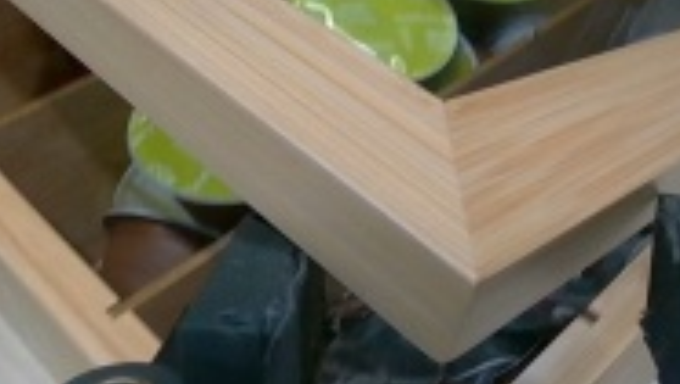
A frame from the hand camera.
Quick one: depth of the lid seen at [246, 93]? around 9.1 centimeters
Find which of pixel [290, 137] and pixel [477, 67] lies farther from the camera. pixel [477, 67]
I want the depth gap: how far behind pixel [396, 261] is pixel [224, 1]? around 3.1 centimeters
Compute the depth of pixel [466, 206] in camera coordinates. around 8.1 centimeters
